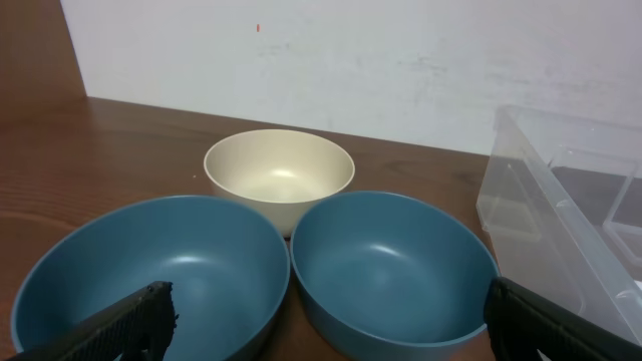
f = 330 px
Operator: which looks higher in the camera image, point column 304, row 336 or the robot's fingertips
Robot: the robot's fingertips
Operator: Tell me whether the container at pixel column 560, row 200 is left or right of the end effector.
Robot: right
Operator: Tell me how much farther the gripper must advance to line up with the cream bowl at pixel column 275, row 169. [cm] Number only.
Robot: 34.1
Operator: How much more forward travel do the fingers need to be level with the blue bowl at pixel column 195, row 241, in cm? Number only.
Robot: 17.9
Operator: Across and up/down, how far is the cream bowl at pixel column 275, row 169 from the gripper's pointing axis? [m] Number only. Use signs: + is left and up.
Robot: 0.067, -0.113
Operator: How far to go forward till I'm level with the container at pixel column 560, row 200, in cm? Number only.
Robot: 12.8
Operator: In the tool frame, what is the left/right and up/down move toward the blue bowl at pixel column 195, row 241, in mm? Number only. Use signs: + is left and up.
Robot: 121, -113
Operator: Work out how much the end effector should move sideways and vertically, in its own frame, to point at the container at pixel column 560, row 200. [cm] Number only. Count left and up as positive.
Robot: -16.8, -4.0
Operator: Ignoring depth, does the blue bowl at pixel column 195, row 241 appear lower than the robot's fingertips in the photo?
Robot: no
